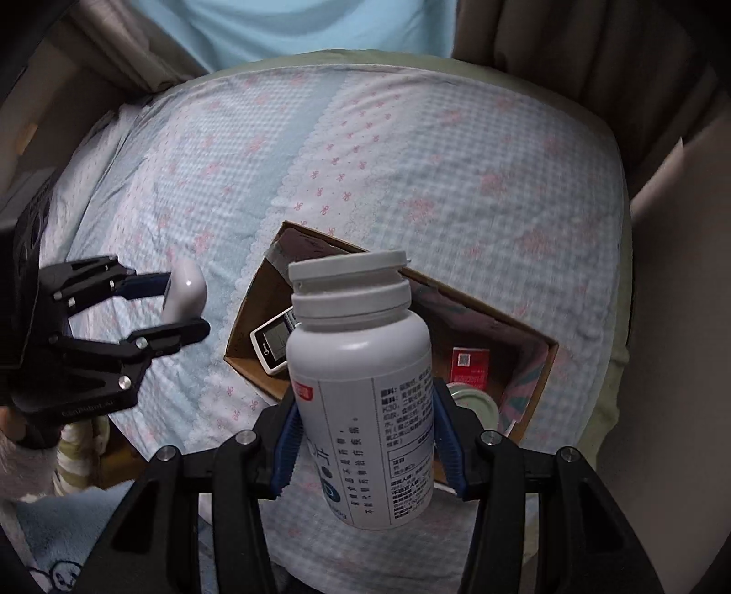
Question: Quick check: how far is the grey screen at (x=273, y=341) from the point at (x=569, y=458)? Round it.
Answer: About 0.29 m

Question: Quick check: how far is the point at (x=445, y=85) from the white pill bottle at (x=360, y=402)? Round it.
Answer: About 0.56 m

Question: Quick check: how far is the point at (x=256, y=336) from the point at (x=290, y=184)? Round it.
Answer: About 0.26 m

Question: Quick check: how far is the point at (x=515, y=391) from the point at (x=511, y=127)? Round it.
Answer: About 0.42 m

